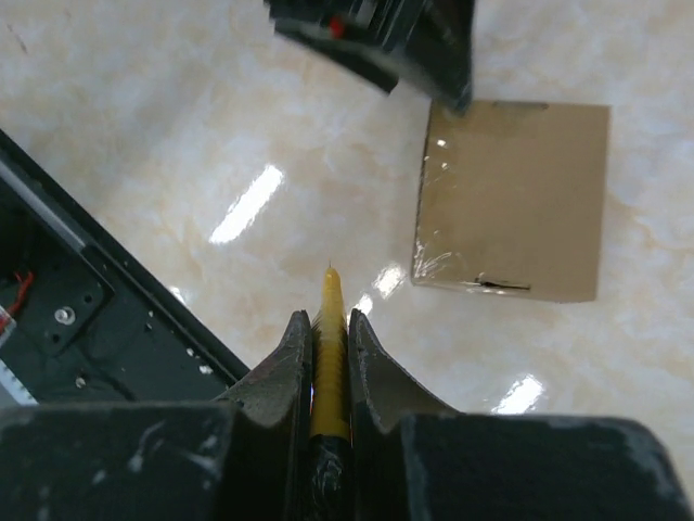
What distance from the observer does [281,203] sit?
32.5 cm

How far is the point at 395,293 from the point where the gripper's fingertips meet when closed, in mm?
161

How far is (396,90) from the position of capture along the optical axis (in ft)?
1.05

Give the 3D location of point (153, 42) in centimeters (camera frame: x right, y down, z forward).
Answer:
(-16.3, -18.6, 35.4)

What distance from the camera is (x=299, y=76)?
0.33 meters

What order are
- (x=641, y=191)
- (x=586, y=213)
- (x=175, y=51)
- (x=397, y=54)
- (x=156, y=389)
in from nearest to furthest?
(x=397, y=54), (x=586, y=213), (x=641, y=191), (x=156, y=389), (x=175, y=51)

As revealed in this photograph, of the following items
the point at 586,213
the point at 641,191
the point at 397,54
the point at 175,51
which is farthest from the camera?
the point at 175,51

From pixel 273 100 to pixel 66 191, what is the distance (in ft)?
0.63

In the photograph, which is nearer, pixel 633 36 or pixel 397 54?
pixel 397 54

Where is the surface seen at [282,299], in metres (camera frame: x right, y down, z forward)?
(-0.048, 0.026, 0.318)

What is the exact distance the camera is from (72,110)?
36.0 cm

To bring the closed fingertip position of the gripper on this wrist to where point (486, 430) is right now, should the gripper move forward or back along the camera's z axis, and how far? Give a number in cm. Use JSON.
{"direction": "back", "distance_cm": 11.6}

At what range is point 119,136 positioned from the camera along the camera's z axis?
35.0 centimetres

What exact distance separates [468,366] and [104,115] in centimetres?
35.4

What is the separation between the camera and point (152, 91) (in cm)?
35.0

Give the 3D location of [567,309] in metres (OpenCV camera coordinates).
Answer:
(0.150, 0.031, 0.288)

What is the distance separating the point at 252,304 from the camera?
0.32m

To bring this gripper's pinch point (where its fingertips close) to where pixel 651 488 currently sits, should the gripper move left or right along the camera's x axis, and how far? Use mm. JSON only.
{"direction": "right", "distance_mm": 27}

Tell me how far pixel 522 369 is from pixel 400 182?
0.16 m

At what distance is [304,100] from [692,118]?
10.78 inches

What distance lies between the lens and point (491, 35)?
0.31m

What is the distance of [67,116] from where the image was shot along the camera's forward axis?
36.0 cm

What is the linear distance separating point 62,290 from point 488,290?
12.62 inches

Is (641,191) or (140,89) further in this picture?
(140,89)

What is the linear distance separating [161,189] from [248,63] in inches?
4.85

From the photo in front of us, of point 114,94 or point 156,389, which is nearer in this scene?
point 156,389

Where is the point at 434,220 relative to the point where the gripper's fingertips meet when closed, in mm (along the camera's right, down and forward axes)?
(54, -45, 96)
